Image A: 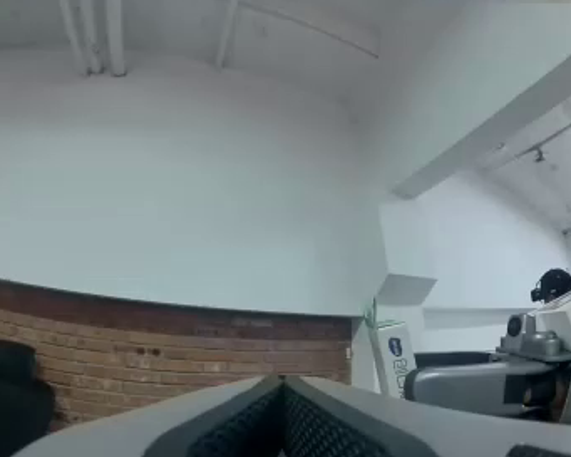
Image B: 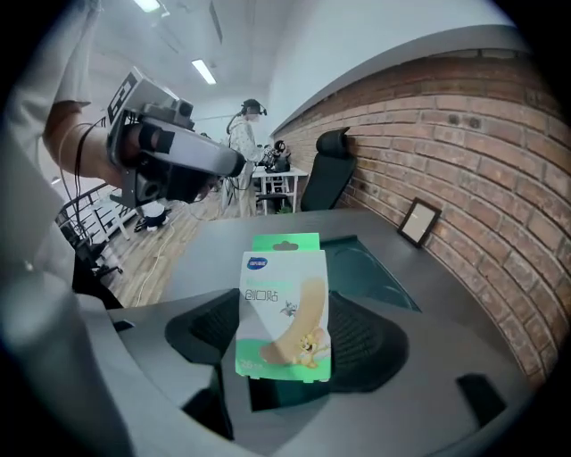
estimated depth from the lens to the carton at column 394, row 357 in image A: 15 cm
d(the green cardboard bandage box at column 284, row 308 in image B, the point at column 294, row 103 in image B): 175 cm
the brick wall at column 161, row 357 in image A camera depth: 101 cm
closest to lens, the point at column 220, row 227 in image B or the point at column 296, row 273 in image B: The point at column 296, row 273 in image B
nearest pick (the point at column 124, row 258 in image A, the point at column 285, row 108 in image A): The point at column 124, row 258 in image A
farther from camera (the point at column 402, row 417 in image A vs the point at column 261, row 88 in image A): The point at column 261, row 88 in image A
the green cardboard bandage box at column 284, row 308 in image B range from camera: 9 cm
